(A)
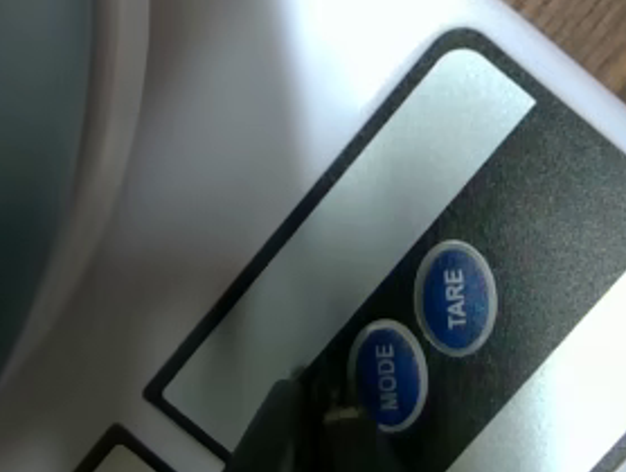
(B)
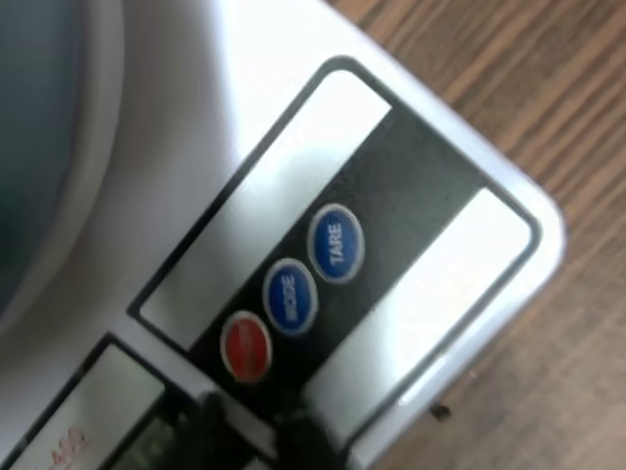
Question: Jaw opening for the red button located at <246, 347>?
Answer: 1.0 cm

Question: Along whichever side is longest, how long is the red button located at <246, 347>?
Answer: 1.5 cm

